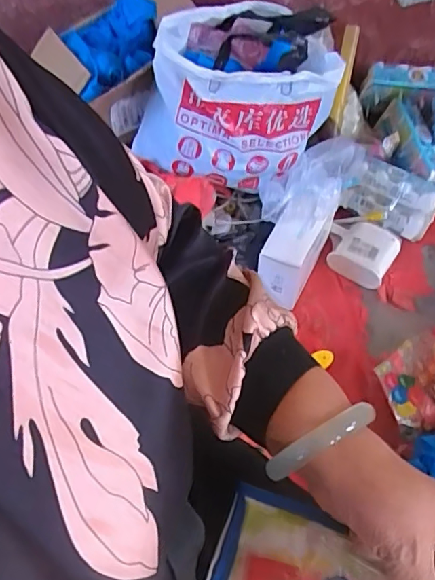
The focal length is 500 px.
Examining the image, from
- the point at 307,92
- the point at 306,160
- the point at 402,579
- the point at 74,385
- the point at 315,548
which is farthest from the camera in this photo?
the point at 306,160

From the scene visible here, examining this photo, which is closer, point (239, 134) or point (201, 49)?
point (239, 134)

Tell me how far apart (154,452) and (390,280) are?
0.786 m

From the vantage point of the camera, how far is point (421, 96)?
3.227 feet

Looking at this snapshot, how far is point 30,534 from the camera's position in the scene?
0.176 m

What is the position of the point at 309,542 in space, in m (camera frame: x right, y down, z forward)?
(0.059, 0.163, 0.311)

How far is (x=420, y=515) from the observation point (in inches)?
9.91

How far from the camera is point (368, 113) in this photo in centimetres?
105.4

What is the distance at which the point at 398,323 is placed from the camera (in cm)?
89.6

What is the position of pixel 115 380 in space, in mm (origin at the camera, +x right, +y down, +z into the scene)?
(-46, 42, 226)

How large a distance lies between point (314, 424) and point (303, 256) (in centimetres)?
55.4

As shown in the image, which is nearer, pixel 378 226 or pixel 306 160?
pixel 306 160

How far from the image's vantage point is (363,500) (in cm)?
25.9

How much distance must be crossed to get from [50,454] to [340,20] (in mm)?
987

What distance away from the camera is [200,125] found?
785 millimetres

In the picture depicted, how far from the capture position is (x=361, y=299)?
3.044 ft

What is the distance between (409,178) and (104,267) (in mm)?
815

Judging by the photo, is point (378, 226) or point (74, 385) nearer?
point (74, 385)

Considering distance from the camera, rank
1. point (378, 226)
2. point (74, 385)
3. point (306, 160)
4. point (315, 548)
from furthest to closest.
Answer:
point (378, 226) → point (306, 160) → point (315, 548) → point (74, 385)

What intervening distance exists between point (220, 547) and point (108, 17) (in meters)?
0.887

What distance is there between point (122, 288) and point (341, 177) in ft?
2.199

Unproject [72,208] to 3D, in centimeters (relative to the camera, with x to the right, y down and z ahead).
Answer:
(-6.1, -3.4, 21.9)

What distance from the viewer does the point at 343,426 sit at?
0.932 ft
